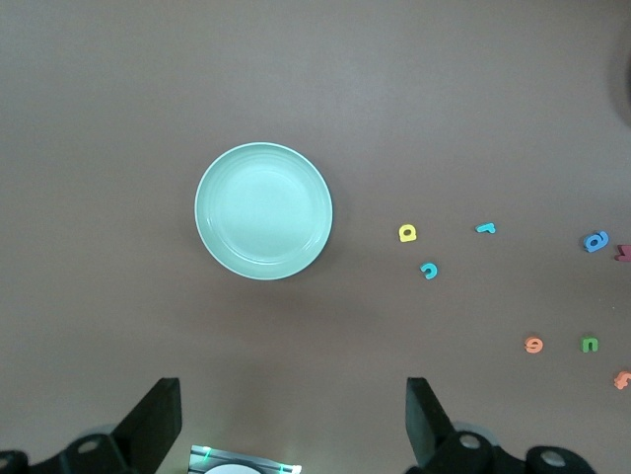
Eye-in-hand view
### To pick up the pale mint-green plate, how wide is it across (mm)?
It measures about 196 millimeters.

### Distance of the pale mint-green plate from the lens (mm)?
The depth is 565 millimeters.

